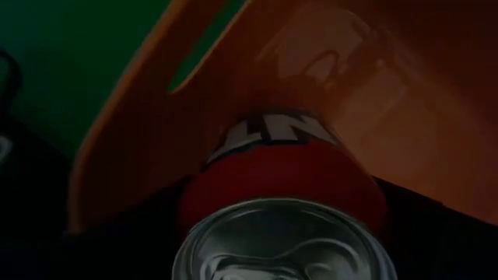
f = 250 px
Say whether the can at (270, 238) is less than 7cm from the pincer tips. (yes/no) yes
